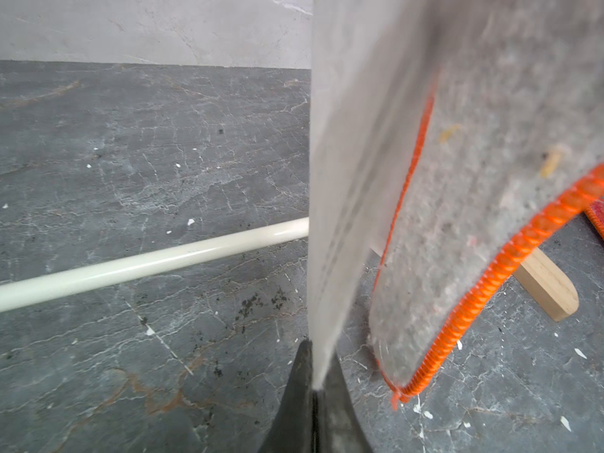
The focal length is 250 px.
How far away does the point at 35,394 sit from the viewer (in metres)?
0.134

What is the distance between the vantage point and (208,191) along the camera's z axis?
22.6 cm

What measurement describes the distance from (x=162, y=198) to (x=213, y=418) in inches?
6.18

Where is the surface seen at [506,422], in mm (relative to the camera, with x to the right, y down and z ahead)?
(112, 101, 136)

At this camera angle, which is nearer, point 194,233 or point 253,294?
point 253,294

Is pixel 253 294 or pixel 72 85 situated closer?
pixel 253 294

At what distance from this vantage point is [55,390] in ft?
0.444

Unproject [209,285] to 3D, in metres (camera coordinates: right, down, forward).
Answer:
(-0.061, 0.037, 0.174)

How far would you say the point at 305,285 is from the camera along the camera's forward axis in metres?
0.178

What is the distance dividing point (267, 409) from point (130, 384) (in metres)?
0.071

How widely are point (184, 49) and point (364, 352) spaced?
445mm

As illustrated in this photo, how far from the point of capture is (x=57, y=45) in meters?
0.349

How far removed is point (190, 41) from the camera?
0.376 m

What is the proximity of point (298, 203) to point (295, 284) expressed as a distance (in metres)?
0.074

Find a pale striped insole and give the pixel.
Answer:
[346,157]

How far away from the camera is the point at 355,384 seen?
144mm

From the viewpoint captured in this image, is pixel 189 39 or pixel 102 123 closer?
pixel 102 123

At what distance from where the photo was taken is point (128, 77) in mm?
338
